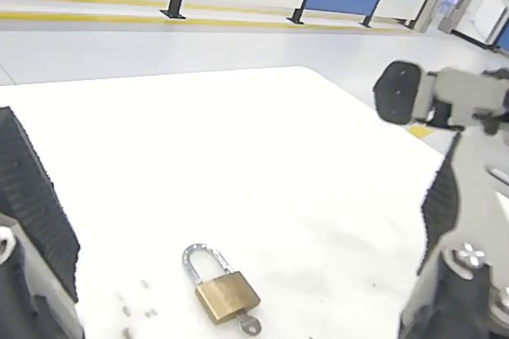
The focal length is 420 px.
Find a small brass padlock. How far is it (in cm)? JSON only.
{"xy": [227, 298], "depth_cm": 33.7}
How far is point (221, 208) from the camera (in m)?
0.445
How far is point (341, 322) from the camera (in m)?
0.371
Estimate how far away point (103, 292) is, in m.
0.314
